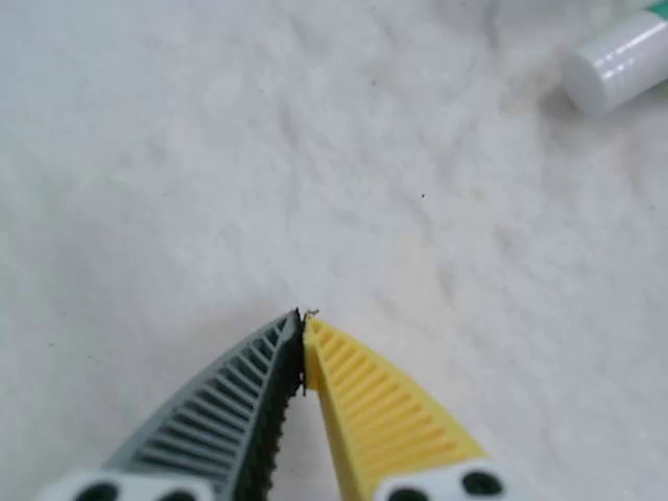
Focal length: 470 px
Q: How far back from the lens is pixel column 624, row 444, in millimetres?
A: around 125 millimetres
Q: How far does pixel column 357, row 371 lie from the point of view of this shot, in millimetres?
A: around 108 millimetres
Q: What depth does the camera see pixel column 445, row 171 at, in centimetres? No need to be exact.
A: around 14 centimetres
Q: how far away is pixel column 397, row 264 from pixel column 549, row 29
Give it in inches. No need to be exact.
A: around 3 inches
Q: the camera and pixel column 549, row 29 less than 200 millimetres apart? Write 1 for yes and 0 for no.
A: 1
